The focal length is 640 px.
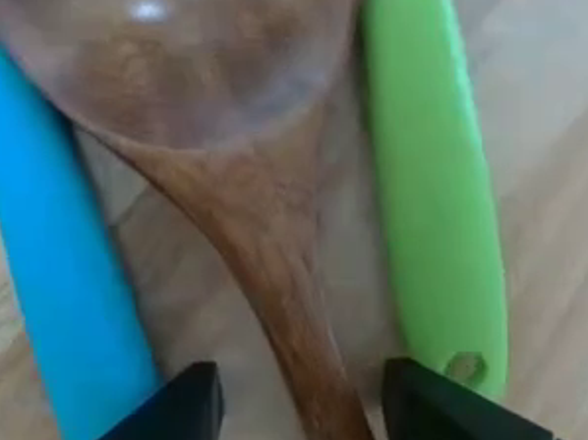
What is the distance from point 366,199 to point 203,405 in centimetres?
4.1

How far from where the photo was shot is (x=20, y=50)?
8.6cm

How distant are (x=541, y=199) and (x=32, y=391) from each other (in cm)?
8.5

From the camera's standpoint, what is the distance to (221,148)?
9.0cm

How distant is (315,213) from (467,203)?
0.071 feet

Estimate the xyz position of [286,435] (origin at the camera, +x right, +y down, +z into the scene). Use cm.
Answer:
(-0.1, 3.5, 10.2)

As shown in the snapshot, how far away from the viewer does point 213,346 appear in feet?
0.330

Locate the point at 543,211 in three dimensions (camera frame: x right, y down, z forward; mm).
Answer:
(38, -1, 101)

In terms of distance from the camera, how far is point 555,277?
0.102 metres

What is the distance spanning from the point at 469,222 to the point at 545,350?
0.027 meters

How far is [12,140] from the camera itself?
0.087 meters

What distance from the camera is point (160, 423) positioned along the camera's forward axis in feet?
0.253

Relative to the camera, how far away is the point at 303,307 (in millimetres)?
95

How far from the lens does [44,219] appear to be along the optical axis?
0.088 m

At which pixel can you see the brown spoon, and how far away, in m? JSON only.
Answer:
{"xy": [250, 207], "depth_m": 0.092}
